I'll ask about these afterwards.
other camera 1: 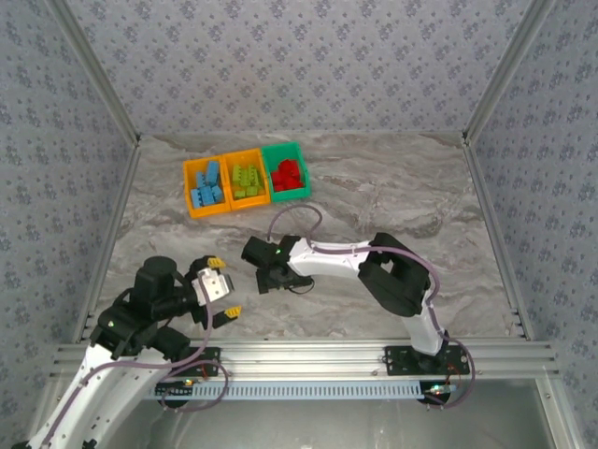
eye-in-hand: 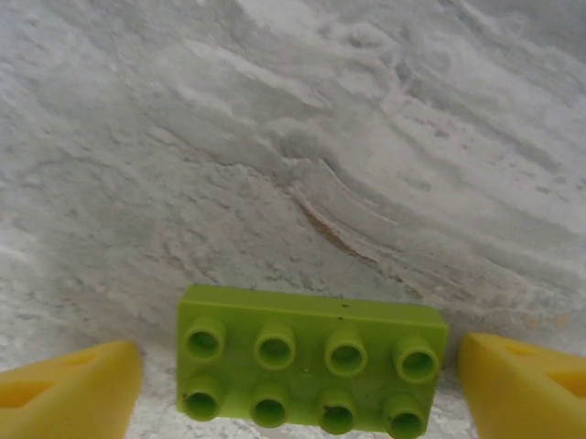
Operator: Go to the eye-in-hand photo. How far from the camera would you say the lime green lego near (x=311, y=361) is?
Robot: ~8.4 cm.
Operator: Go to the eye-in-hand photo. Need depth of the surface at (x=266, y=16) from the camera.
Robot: ~7.6 cm.
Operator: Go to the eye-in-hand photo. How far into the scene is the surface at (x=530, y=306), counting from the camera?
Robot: ~9.0 cm.
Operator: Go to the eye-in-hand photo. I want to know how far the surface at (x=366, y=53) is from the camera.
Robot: ~7.7 cm.
